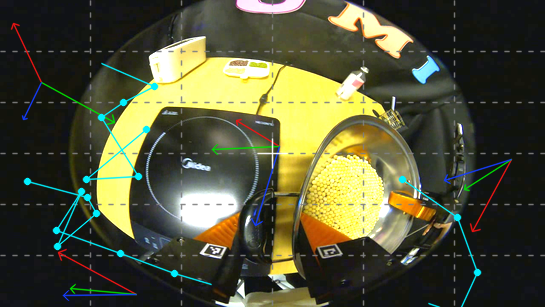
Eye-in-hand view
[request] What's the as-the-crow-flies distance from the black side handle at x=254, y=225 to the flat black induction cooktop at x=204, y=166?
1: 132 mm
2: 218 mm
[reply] 1
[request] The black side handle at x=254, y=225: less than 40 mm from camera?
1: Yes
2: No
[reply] 2
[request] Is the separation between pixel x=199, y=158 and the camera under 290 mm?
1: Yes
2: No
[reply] 1
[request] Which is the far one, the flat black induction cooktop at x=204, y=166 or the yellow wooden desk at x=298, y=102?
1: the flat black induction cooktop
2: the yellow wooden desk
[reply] 2
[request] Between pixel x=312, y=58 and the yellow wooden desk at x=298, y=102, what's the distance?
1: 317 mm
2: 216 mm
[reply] 1
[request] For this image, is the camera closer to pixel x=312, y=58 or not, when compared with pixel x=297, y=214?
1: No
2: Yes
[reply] 1
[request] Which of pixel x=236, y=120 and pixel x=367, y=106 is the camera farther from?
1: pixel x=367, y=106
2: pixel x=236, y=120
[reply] 1
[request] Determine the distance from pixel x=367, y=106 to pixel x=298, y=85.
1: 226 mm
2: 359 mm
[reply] 2
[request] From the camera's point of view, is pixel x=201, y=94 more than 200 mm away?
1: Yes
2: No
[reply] 1
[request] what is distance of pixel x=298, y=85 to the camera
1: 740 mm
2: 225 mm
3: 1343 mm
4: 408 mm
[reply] 4
